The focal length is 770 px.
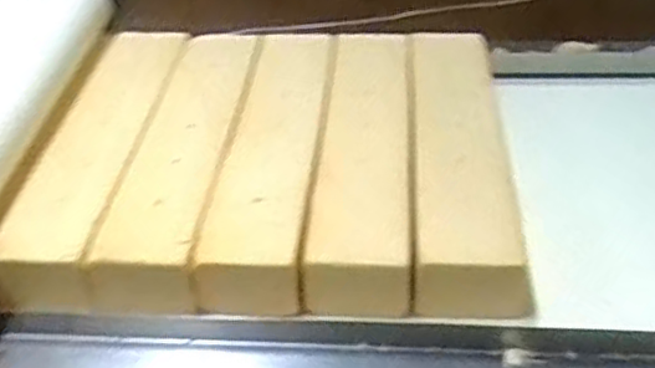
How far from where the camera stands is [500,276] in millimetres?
552

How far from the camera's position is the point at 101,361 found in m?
0.565

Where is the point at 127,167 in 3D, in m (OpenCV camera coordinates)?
(-0.171, -0.014, 0.665)

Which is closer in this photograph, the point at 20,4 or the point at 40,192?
the point at 40,192

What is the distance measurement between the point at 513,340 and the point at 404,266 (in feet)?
0.305

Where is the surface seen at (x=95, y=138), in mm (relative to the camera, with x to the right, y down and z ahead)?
(-204, -40, 683)

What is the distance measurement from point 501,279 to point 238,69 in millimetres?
357

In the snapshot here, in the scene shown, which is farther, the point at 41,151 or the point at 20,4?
the point at 20,4

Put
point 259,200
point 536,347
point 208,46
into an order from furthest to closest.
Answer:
point 208,46 > point 259,200 > point 536,347

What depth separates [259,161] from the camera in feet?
2.135

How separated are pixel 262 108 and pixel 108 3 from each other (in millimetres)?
260

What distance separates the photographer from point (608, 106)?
0.919m

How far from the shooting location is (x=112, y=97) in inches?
28.65

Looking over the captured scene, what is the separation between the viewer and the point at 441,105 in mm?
705

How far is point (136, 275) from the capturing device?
22.14 inches

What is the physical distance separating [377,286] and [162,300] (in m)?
0.161

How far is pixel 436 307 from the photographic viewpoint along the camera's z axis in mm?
584

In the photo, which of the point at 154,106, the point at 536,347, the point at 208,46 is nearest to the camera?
the point at 536,347

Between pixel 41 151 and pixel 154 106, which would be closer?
pixel 41 151

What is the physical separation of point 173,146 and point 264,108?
0.090m

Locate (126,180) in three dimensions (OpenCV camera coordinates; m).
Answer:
(-0.168, -0.003, 0.650)

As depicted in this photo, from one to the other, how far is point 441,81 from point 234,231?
255 millimetres

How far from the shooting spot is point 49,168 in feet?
2.128
